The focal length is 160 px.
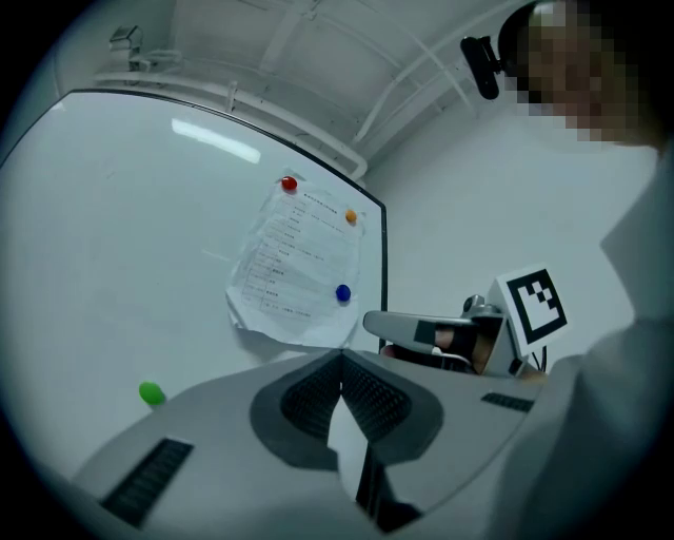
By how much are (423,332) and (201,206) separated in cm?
30.3

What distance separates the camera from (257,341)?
0.181m

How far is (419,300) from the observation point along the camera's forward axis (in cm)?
98.4

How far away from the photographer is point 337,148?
1.210 metres

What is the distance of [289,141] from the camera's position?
0.303 meters

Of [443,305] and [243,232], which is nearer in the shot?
[243,232]

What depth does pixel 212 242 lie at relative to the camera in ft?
0.577

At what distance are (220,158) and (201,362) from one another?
1.013 feet

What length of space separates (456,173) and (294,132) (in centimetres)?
144.9

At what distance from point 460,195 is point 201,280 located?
140.2cm

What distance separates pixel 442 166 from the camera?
1.075 m

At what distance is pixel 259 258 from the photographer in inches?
8.09

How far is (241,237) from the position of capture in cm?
20.1

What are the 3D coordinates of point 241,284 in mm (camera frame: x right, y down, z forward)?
(-120, 17, 180)

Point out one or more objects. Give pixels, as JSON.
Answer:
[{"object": "green magnet", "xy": [152, 393]}]

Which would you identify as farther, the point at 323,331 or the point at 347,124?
the point at 347,124

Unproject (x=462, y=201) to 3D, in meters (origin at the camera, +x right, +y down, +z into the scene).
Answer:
(0.873, -0.479, 0.889)

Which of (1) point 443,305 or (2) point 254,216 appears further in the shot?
(1) point 443,305
